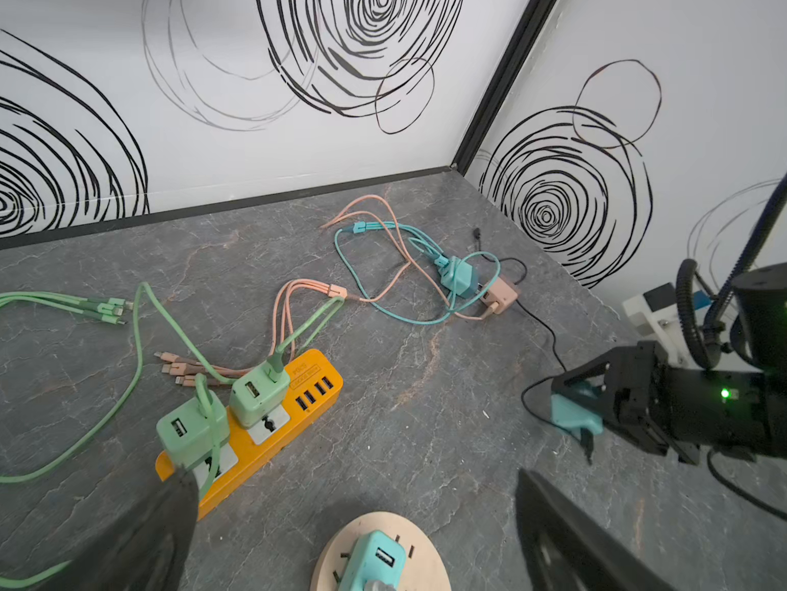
Query: Slicing the image top to bottom at a point between the round pink socket seen at (421, 557) and the orange strip seen at (288, 419), would the orange strip seen at (288, 419) be in the right or left half? Return JSON.
Result: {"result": "left"}
Query: Which side of the orange strip seen at (288, 419) is the inner side, facing the round pink socket seen at (421, 557), in the image, right or left? Return JSON.
Result: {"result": "right"}
Query: Which side edge of the image does the light-blue charger seen at (373, 559) manage to be nearer to than the plug seen at (571, 414), left or right? Return JSON.
Result: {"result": "left"}
Query: If the light-blue charger seen at (373, 559) were shoved sideways into the plug seen at (571, 414), which side of the light-blue charger seen at (373, 559) would take the hit, left or right, as the camera sees it? Return JSON.
Result: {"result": "right"}
Query: If both were identical tools, which would look smaller to this wrist camera, the light-blue charger seen at (373, 559) or the plug seen at (571, 414)? Return JSON.
Result: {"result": "the plug"}
